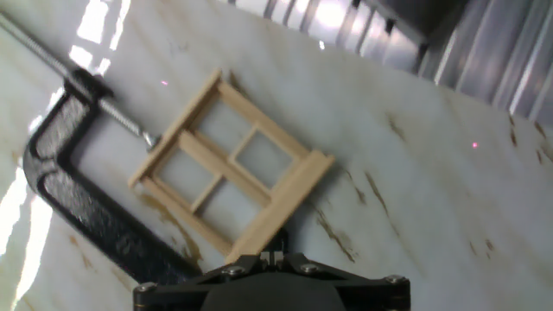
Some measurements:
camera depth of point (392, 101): 398 millimeters.
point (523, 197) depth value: 394 millimeters.
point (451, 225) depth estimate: 398 millimeters.
